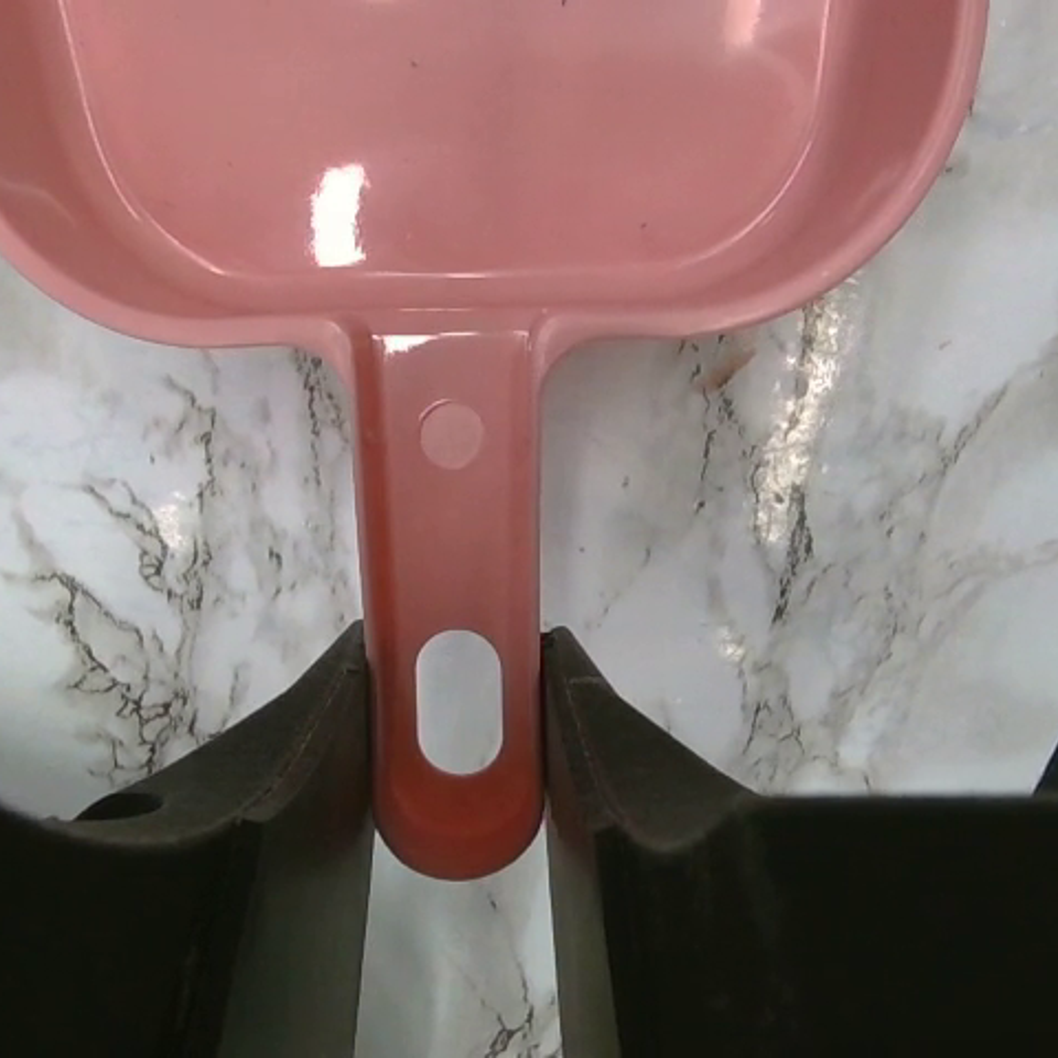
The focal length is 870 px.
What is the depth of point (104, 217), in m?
0.135
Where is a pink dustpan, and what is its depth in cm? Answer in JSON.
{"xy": [430, 192], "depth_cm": 13.6}
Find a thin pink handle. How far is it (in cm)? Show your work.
Pixel: (448, 417)
Edge pixels: (445, 336), (453, 878)
Apparent size = √((453 − 445)² + (878 − 336)²) = 542 px
Physical size ≈ 7.9 cm
Depth = focal length × physical size / apparent size = 870 × 7.9 / 542 = 12.7 cm
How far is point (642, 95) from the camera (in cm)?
13.1
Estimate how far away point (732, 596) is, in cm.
18.0
